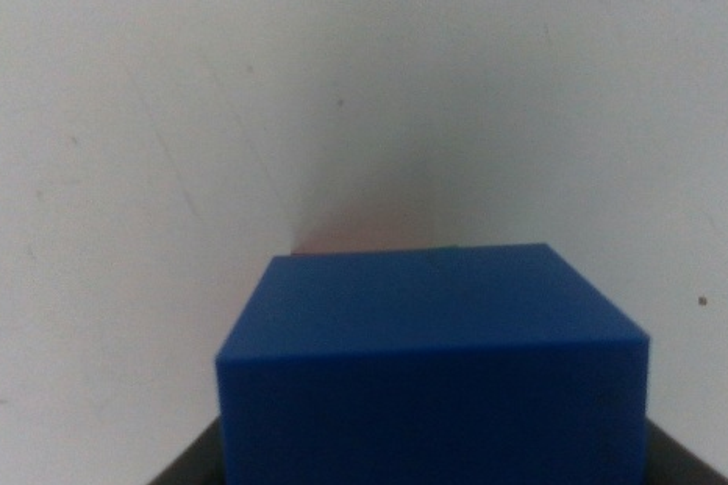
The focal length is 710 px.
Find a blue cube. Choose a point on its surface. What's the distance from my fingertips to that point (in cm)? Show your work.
Where the fingertips would meet: at (424, 454), depth ≈ 11.9 cm
Blue cube: at (435, 370), depth ≈ 9.7 cm
Forward = object depth - fingertip depth = 9.7 - 11.9 = -2.2 cm
Right of the fingertips ≈ 0.1 cm
Down from the fingertips ≈ -1.7 cm
Distance = √(forward² + right² + down²) = √((-2.2)² + 0.1² + (-1.7)²) = 2.8 cm
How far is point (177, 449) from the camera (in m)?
0.237
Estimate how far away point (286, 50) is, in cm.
21.5
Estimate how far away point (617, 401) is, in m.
0.102
